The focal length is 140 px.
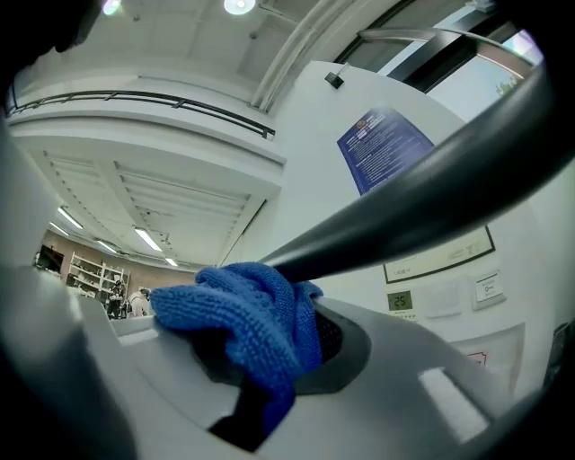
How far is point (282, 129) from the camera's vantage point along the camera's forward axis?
152.7 cm

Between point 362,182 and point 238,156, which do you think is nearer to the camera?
point 362,182

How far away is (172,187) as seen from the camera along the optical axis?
1338 millimetres

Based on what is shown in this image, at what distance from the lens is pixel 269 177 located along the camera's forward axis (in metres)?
1.13

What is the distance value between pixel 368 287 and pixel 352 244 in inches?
16.86

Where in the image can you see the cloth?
(243, 314)

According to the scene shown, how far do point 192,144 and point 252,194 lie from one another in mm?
687

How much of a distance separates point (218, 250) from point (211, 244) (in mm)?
397

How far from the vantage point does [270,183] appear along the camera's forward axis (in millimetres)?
1130

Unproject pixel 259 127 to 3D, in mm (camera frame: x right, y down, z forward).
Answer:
(-427, -1515, 1735)

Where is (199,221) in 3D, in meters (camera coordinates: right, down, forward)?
(-1.491, -0.116, 2.071)

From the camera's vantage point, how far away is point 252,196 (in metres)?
1.62

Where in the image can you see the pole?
[423,206]

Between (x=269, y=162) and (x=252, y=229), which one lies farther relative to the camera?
(x=252, y=229)

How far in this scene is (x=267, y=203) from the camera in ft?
4.65

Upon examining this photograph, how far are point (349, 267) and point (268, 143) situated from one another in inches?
55.18

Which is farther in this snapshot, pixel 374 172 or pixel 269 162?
pixel 269 162

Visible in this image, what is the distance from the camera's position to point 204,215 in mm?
1930

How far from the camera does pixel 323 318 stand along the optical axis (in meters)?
0.07
